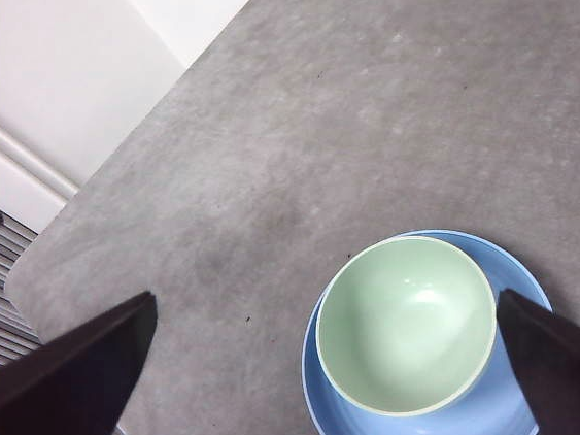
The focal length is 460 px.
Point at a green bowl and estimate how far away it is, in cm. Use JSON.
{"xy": [406, 328], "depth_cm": 38.6}
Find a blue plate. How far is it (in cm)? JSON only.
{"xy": [493, 413], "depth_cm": 32.7}
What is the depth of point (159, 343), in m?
0.504
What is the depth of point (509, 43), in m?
0.542
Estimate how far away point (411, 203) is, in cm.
46.8
